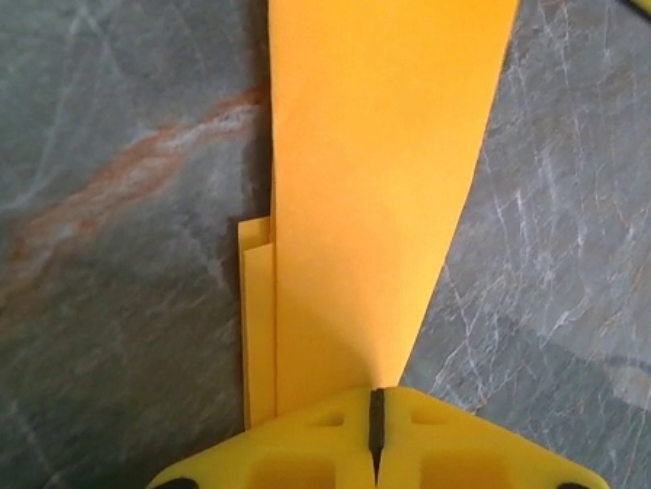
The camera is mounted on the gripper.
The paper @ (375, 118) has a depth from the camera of 0.082 meters.
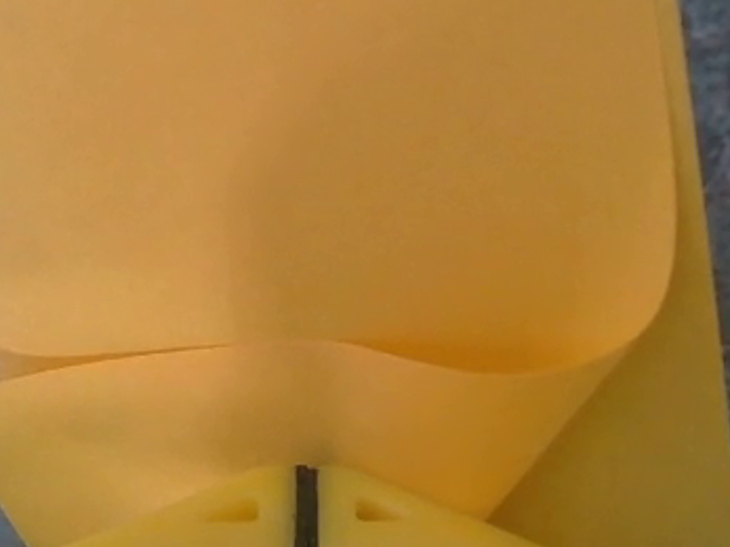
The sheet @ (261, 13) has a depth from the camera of 0.075 meters.
